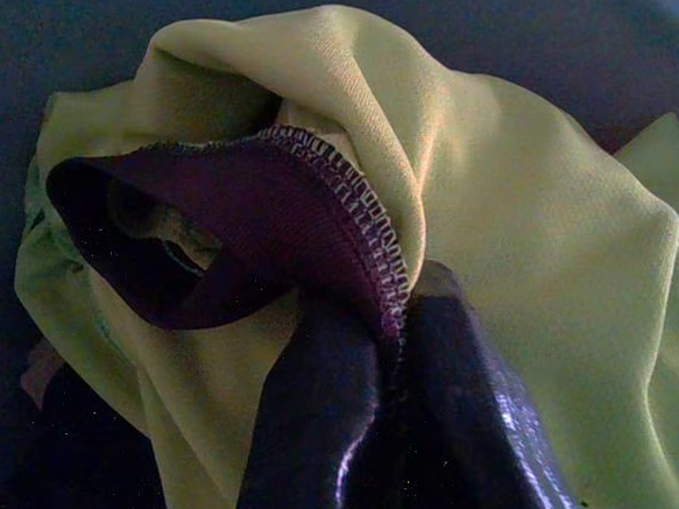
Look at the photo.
1. Which one is more distant from the lens: the surface at (441, 75) or the surface at (352, 251)?
The surface at (441, 75).
2. Q: distance between the surface at (598, 481) and the surface at (352, 251)? No need to be exact.
63mm.
3. Quick one: depth of the surface at (402, 360)? No need to be exact.
66mm.
4. How far is the surface at (677, 466) away from the surface at (641, 89)? No need to be exact.
150mm.
5. Tell me how far it is between the surface at (527, 40) and the surface at (441, 75). No need to be exact.
106mm.
6. I'm checking: the surface at (641, 89) further than 400mm from the camera? Yes or no?
No.
7. Is the surface at (527, 40) more remote from the camera than the surface at (598, 481)? Yes or no?
Yes.
8. Tell me how far into the scene the surface at (677, 466) sits, measured from the camera. No need to be exact.
88mm.
